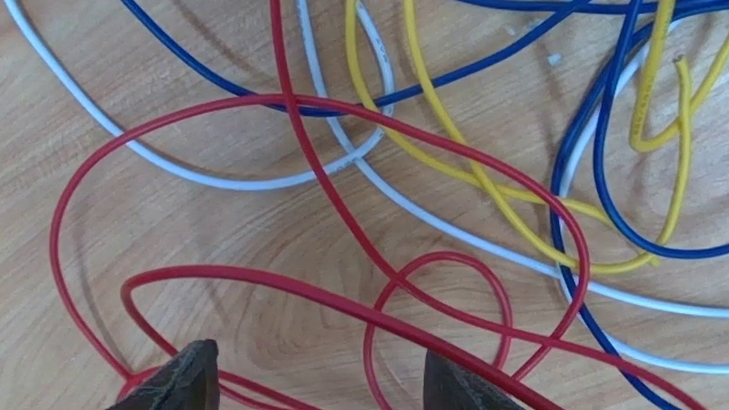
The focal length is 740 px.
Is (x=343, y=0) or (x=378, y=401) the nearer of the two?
(x=343, y=0)

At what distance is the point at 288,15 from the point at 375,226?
0.05 m

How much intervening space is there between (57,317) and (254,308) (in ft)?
0.16

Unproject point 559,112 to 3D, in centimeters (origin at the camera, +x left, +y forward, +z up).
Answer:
(-3.9, 15.2, 1.8)

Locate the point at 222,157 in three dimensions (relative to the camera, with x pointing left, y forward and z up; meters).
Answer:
(0.031, 0.160, 0.010)

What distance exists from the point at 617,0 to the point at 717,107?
1.14 inches

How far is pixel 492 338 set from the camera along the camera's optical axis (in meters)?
0.17

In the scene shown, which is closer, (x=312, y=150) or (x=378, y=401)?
(x=312, y=150)

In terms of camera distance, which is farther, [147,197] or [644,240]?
[147,197]

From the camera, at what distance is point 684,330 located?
0.532 ft

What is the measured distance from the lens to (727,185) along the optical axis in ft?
0.50

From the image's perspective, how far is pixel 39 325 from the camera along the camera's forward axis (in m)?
0.18

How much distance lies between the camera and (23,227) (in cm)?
16.9

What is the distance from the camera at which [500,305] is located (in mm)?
164

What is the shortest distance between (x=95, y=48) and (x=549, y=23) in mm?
92

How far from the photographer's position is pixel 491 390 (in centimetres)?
11.7

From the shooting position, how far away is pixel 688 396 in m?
0.17

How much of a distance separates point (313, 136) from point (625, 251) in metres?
0.07

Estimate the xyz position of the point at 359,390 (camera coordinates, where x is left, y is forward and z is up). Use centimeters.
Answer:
(0.1, 17.3, -4.4)

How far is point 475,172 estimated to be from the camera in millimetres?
153

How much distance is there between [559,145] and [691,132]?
0.03 metres
